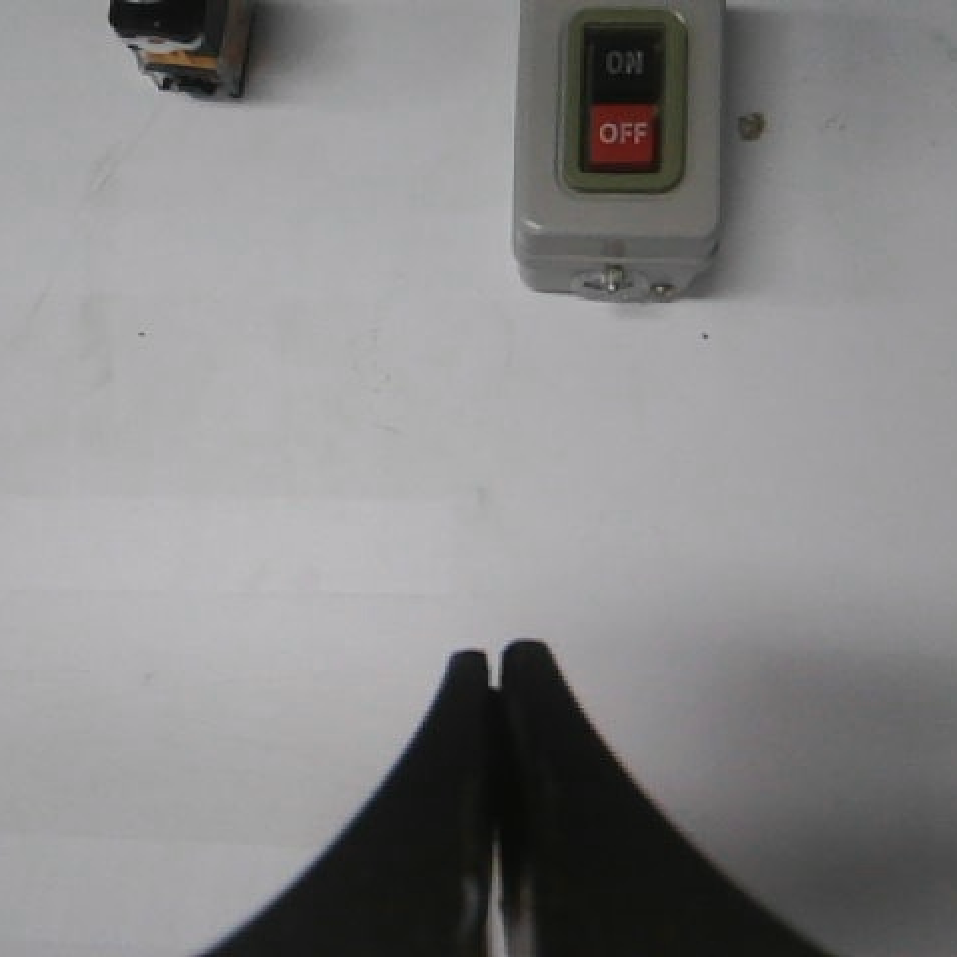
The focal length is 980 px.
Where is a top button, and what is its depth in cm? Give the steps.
Location: (621, 54)
Opposite edges: (585, 63), (662, 63)
Size in pixels = 662 - 585 = 77 px
Actual size ~ 2.2 cm
Depth = focal length * actual size / size in pixels = 980 * 2.2 / 77 = 28.0 cm
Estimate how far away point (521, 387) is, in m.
0.32
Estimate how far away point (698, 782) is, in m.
0.29
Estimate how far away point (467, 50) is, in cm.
33.7
